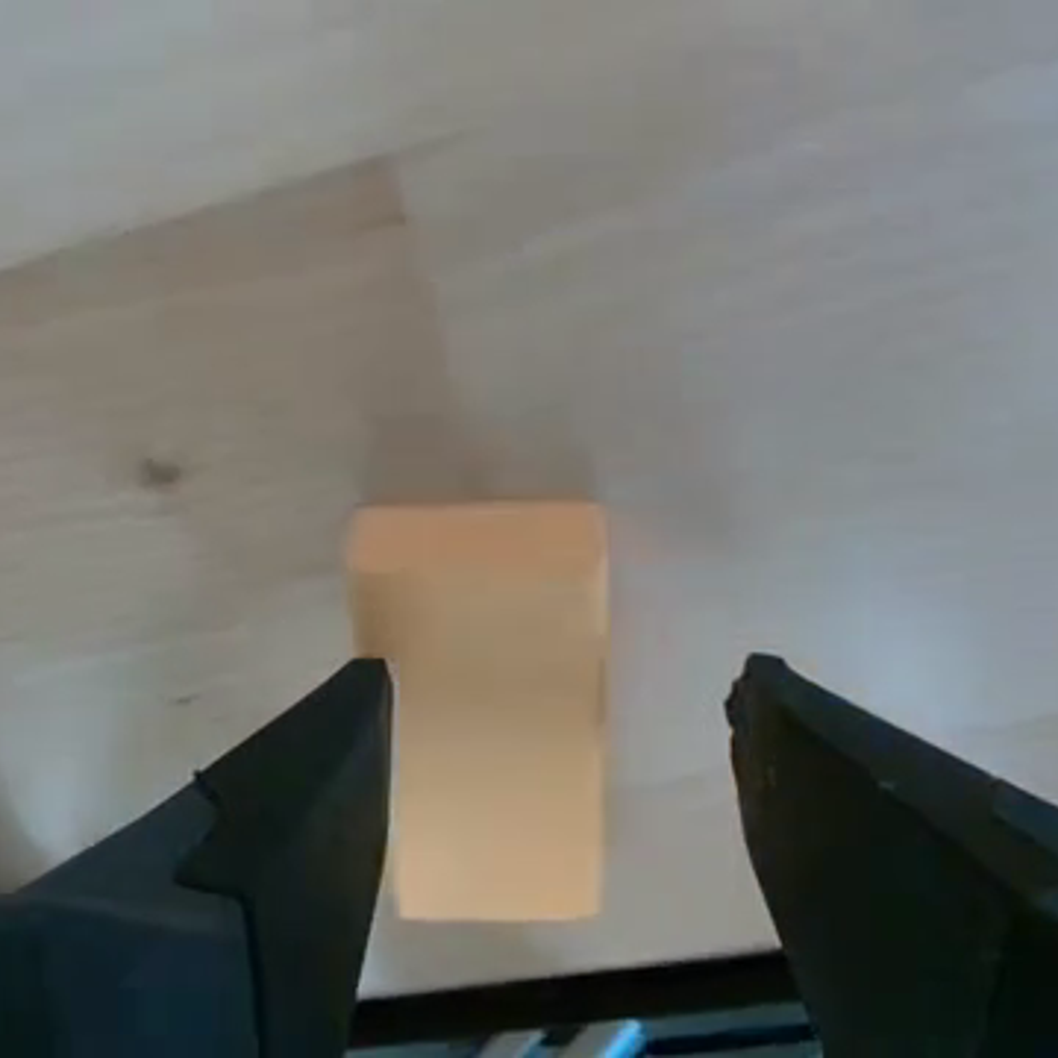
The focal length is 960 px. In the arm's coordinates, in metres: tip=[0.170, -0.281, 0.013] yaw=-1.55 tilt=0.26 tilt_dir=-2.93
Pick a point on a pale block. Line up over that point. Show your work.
Pale block: pixel (483, 700)
Spot straight below the gripper: (537, 673)
Error right in the picture ≈ -0.007 m
Error up in the picture ≈ -0.004 m
Picture right, in the arm's axes = (cos(yaw), sin(yaw)) = (cos(-1.55), sin(-1.55)) = (0.021, -1.000)
Picture up, in the arm's axes = (-sin(yaw), cos(yaw)) = (1.000, 0.021)
Move = error right × picture right + error up × picture up = -0.007 × (0.021, -1.000) + (-0.004) × (1.000, 0.021) = (-0.004, 0.007) m
Target = tip + move = (0.170, -0.281) + (-0.004, 0.007) = (0.166, -0.274) m
Length of the move = √((-0.004)² + 0.007²) = 0.008 m
Already lined up (within 0.02 m)? 0.008 < 0.02, so yes
